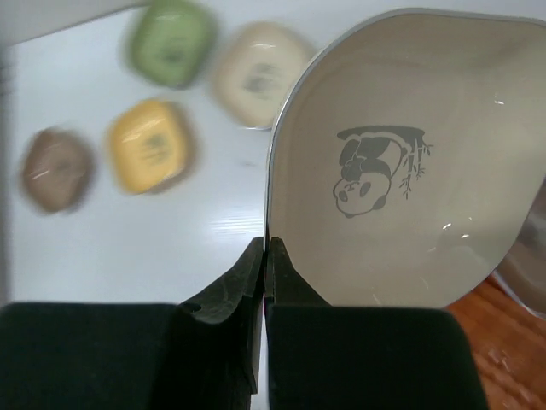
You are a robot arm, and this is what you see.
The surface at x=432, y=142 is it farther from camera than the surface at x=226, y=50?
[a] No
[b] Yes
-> a
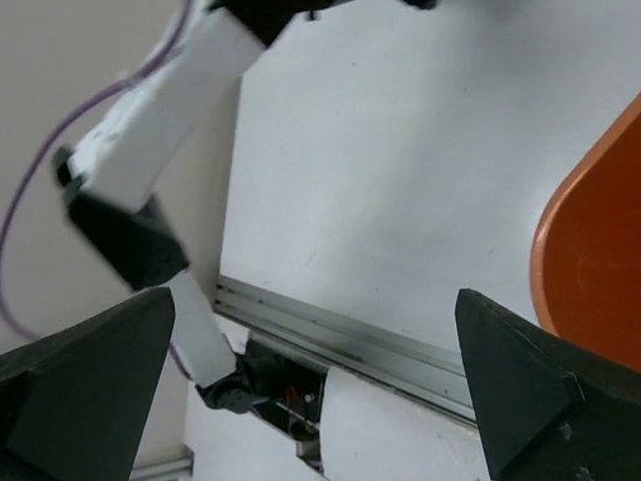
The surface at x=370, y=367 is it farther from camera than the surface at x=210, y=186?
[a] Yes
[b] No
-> b
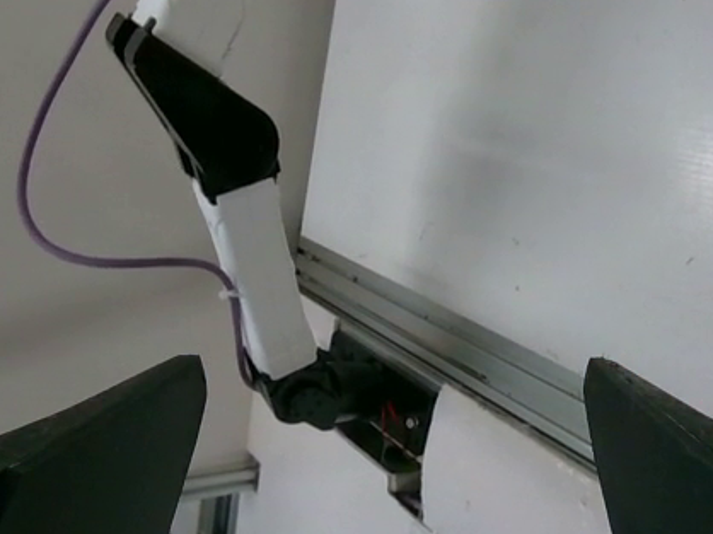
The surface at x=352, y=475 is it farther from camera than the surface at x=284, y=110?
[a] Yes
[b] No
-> b
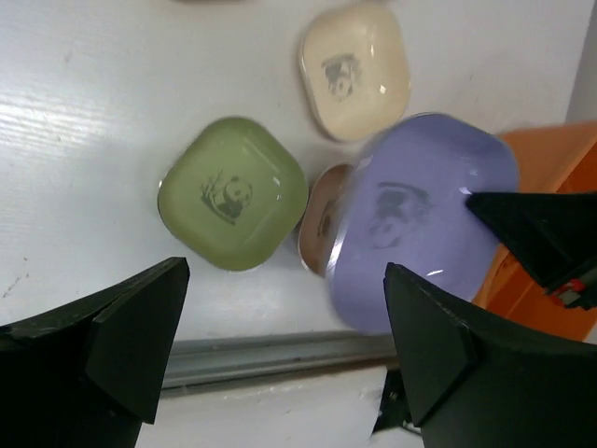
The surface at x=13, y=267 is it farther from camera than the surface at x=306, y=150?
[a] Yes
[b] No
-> b
